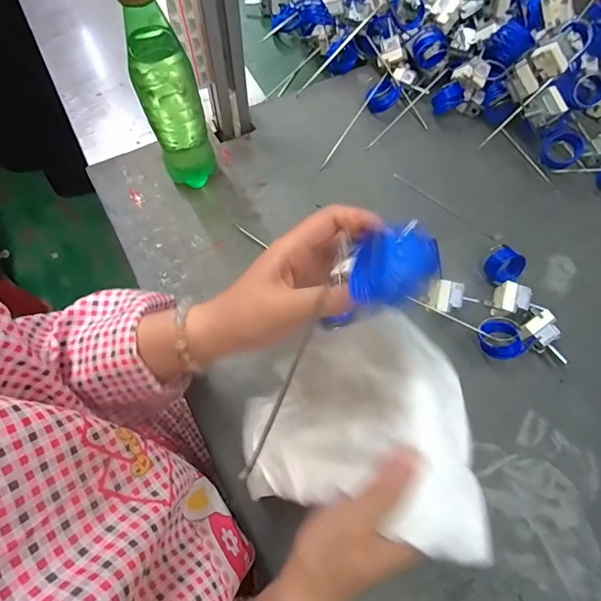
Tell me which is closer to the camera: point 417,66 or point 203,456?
point 203,456

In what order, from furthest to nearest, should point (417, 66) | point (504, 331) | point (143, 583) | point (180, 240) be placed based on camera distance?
point (417, 66), point (180, 240), point (504, 331), point (143, 583)

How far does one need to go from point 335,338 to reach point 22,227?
4.424ft

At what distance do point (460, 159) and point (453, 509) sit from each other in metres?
0.49

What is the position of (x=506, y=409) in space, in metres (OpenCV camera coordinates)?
(0.223, 0.119, 0.443)

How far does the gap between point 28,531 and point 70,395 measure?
0.328 ft

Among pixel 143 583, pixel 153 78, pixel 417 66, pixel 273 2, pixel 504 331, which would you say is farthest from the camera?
pixel 273 2

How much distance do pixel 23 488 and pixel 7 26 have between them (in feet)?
4.52

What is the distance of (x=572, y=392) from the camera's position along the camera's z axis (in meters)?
0.46

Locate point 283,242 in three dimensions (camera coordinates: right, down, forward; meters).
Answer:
(-0.011, -0.036, 0.257)

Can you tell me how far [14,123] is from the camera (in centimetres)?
136.7

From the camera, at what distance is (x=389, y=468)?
23.4 centimetres

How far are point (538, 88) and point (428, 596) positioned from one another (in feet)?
1.92

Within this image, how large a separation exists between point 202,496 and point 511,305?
0.37m

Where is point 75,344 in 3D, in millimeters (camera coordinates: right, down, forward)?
(-171, 33, 311)

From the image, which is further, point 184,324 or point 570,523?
point 570,523

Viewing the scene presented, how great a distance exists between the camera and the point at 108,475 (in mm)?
236

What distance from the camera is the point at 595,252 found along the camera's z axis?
52.4 cm

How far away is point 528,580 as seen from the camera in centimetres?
38.2

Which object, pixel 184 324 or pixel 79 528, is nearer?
pixel 79 528

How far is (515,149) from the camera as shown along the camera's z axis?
1.853ft

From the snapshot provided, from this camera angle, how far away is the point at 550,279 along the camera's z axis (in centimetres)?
49.8

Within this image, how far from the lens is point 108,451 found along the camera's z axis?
0.24 m
